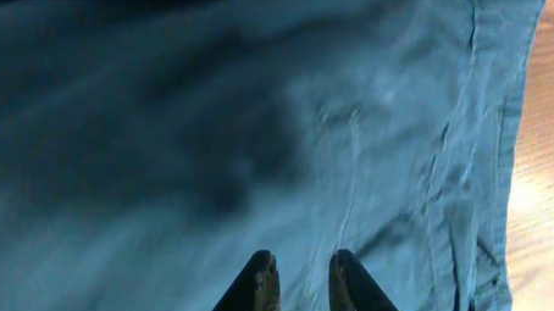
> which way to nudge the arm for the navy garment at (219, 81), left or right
left
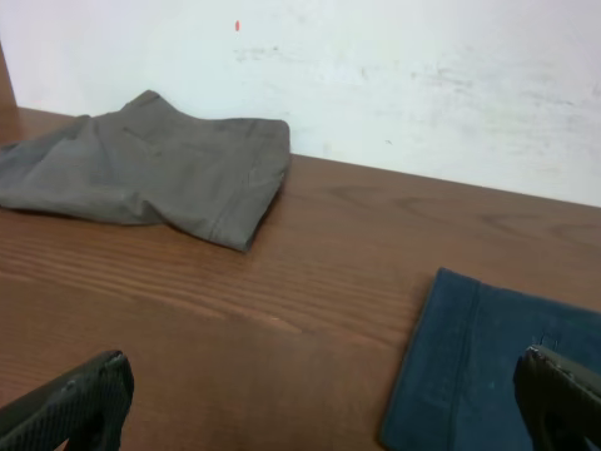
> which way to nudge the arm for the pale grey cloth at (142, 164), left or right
left
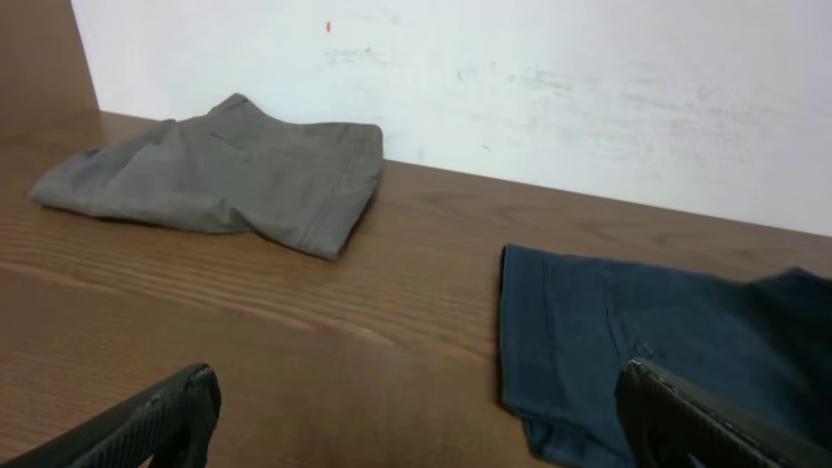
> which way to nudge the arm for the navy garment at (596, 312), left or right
right
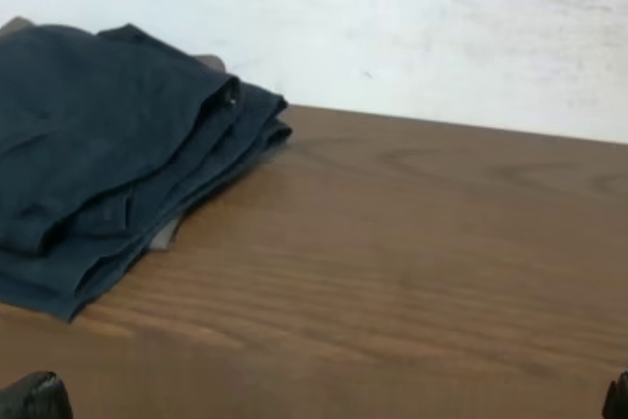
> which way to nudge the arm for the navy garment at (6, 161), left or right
left
